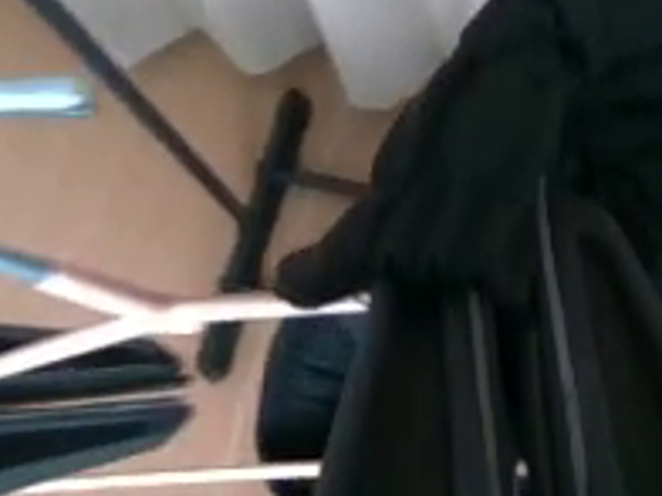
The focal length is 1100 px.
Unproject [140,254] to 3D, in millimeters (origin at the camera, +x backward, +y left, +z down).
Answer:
(-1559, 261, 9)

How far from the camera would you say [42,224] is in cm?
161.6

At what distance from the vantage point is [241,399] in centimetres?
143.1

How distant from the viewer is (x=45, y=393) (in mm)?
305

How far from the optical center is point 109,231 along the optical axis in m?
1.586

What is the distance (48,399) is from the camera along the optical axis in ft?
1.005

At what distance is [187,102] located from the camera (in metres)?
1.630

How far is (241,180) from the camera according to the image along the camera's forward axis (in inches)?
61.13

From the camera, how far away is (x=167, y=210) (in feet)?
5.167

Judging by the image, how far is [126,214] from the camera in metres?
1.589

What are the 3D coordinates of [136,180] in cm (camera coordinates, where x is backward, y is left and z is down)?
(-160.5, 27.3, -9.6)
